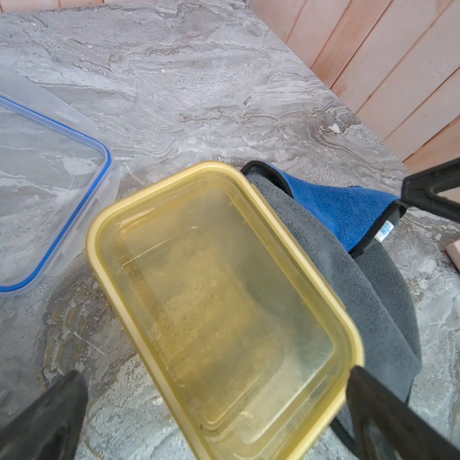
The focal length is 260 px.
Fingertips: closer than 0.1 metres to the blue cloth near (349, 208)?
No.
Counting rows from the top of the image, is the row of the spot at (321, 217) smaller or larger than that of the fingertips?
Smaller.
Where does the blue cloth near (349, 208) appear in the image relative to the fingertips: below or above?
Above.
